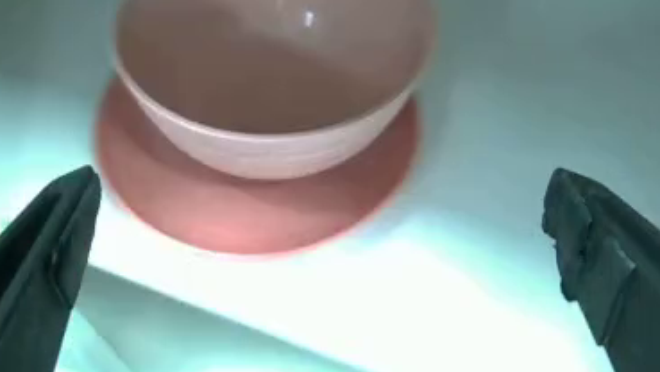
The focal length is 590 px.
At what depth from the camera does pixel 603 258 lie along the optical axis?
108mm

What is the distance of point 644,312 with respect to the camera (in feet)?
0.316

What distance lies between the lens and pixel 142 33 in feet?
0.875

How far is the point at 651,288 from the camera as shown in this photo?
0.309 feet

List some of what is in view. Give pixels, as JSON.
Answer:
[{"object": "red plate", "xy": [235, 208]}, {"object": "pink bowl", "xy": [274, 49]}]

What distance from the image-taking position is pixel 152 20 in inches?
10.73
